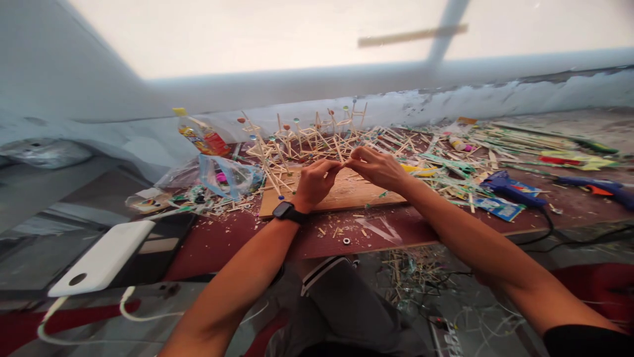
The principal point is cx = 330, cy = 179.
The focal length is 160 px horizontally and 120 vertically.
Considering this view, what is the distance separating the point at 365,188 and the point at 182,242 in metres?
0.43

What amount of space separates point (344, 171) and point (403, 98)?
531 mm

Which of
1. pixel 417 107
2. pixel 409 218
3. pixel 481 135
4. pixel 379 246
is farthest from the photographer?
pixel 417 107

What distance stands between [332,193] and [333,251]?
15.9 cm

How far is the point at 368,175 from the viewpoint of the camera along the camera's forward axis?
29.5 centimetres

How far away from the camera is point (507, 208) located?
0.35 m

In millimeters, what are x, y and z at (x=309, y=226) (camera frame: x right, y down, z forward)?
(-45, 132, 333)

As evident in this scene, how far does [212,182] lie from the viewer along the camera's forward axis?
16.31 inches

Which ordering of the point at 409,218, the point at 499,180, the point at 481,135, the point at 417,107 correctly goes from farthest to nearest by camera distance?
the point at 417,107
the point at 481,135
the point at 499,180
the point at 409,218

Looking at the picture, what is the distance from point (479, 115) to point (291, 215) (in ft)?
3.49

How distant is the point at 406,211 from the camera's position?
35.4 centimetres

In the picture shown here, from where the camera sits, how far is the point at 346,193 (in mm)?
379

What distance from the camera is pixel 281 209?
0.29m

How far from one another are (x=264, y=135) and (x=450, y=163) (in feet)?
2.33

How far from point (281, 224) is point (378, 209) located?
217 millimetres

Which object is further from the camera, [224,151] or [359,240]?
[224,151]

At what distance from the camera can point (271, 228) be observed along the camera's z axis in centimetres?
26.7

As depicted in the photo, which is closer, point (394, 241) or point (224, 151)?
point (394, 241)

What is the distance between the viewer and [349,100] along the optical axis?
2.016ft

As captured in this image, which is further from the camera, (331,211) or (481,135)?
(481,135)

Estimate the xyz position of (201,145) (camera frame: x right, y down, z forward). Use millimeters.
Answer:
(-463, -165, 561)

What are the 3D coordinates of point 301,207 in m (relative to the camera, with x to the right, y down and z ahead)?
(-0.054, 0.067, 0.293)

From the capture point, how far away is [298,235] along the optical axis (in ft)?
1.05
